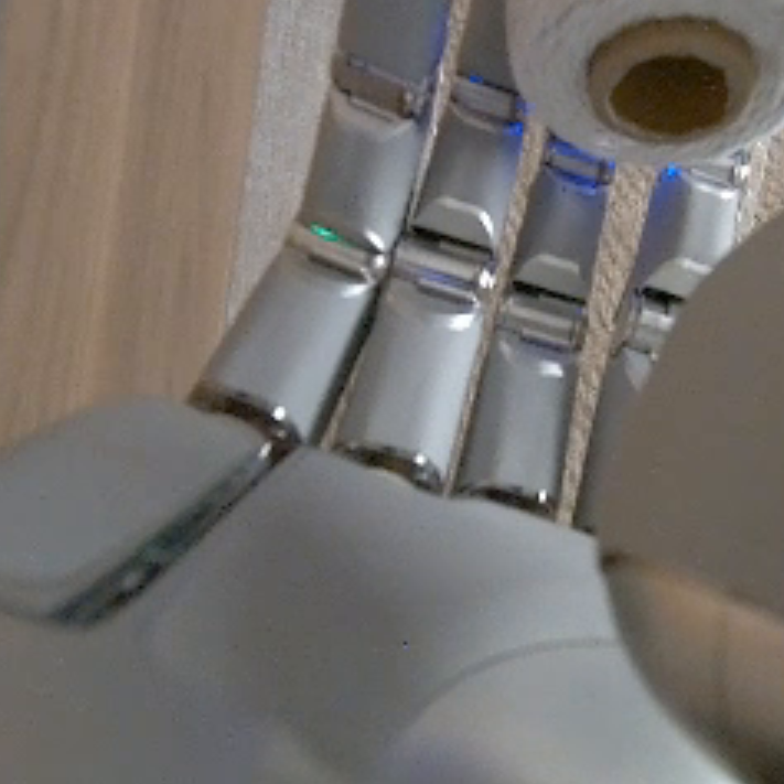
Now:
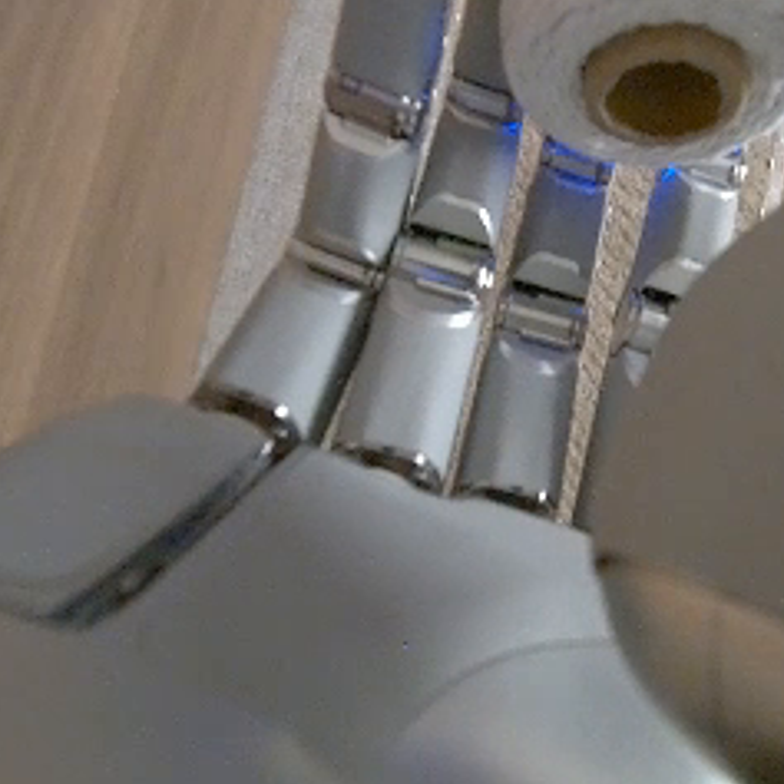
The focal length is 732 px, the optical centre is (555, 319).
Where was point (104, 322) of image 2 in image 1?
[163, 137]
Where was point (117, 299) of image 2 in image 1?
[171, 115]
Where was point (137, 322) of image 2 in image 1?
[189, 139]
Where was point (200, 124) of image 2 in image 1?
out of view
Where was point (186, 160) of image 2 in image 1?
out of view
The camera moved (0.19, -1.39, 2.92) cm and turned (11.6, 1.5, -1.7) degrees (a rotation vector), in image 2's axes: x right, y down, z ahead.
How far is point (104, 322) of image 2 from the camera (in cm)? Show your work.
Same point in image 1: (163, 137)
Lens distortion: small, but non-square pixels can throw off triangulation
Estimated depth ≈ 28.0 cm
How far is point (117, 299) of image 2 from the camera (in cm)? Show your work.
Same point in image 1: (171, 115)
Lens distortion: small, but non-square pixels can throw off triangulation
Estimated depth ≈ 28.5 cm
